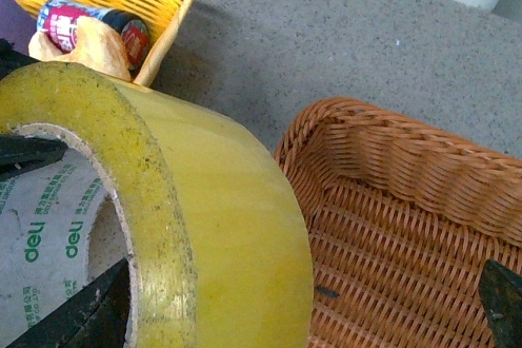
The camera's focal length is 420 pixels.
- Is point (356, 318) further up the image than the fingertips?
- No.
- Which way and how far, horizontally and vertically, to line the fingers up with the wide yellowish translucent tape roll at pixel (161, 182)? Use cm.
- Correction is 2.9 cm to the left and 2.5 cm up.
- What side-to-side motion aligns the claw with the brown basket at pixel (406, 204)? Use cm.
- Estimate: 9.5 cm to the right.
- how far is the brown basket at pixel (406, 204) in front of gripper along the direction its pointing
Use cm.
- Close to 17.8 cm.
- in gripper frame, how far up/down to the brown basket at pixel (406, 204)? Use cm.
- The up/down move of the end effector in its own frame that lines it up with the brown basket at pixel (406, 204) is 10.0 cm down.
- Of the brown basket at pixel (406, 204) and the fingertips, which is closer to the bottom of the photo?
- The fingertips are nearer the bottom of the photo than the brown basket at pixel (406, 204).
